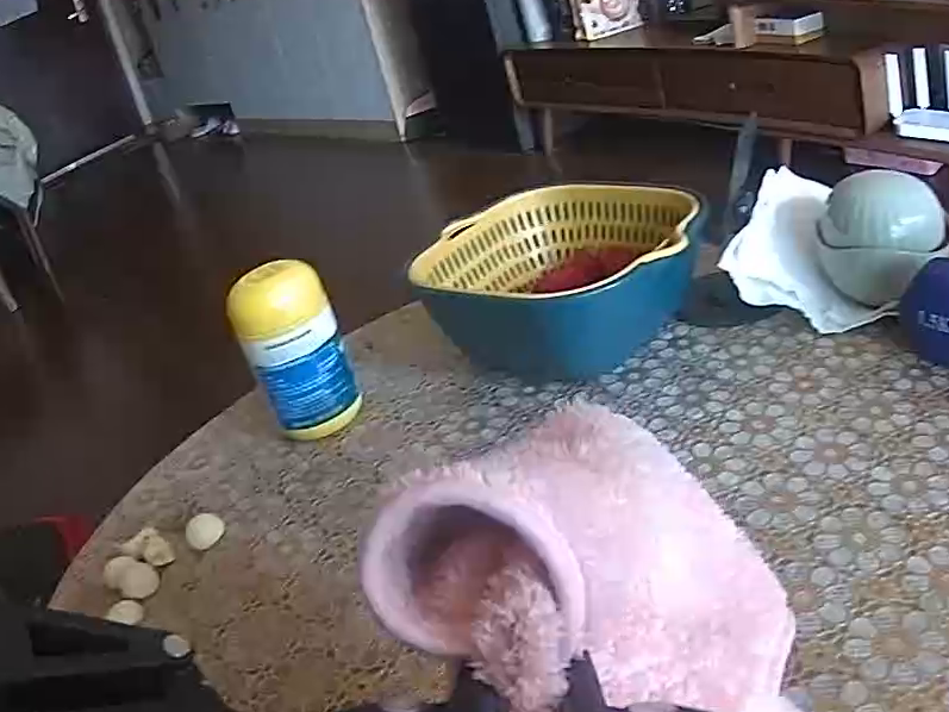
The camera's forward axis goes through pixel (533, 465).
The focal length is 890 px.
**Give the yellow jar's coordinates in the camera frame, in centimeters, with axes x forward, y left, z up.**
(52.1, 15.1, 8.9)

